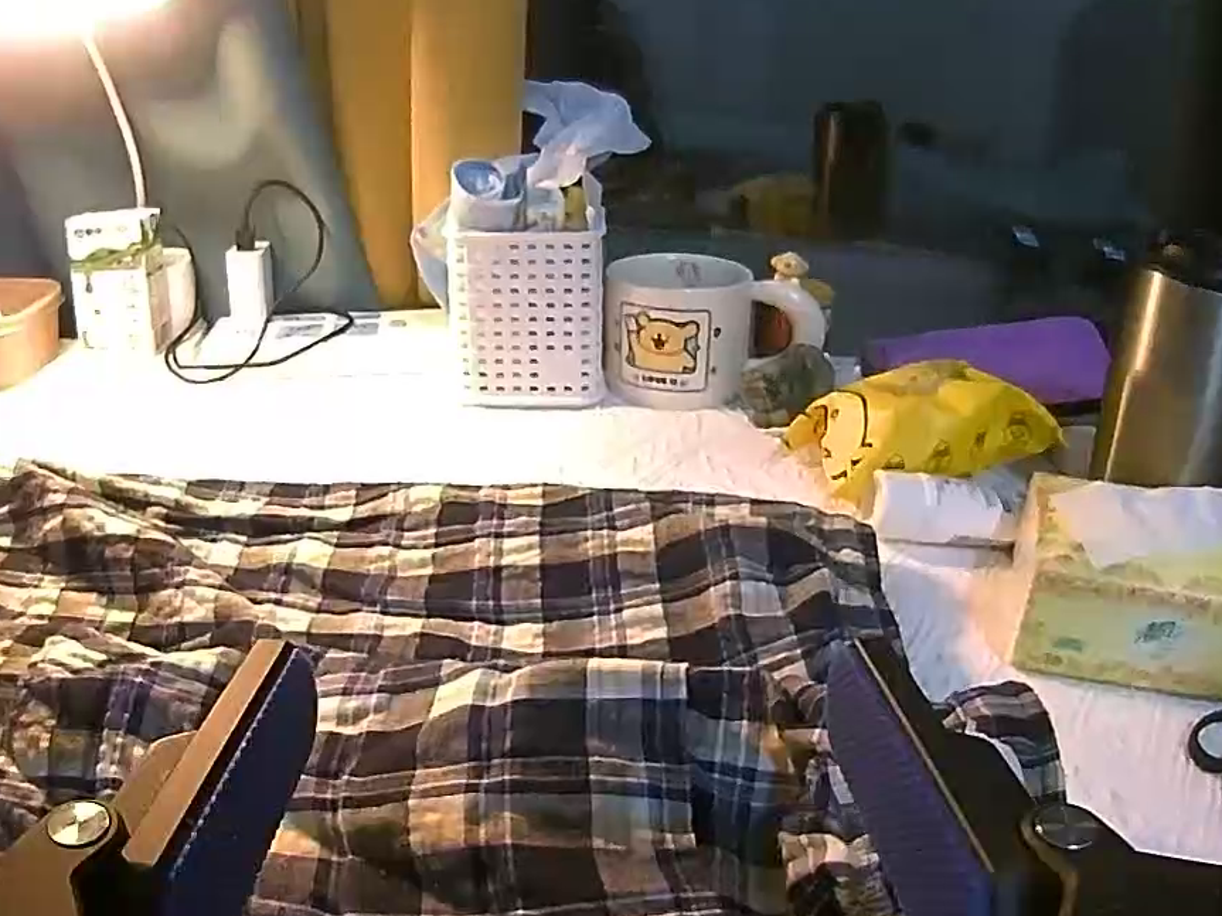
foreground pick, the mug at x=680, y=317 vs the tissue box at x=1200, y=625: tissue box
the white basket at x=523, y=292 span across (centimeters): 9.3
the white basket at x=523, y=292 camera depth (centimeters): 52.7
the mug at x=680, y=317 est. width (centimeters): 14.3
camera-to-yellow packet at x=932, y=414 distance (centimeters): 41.4
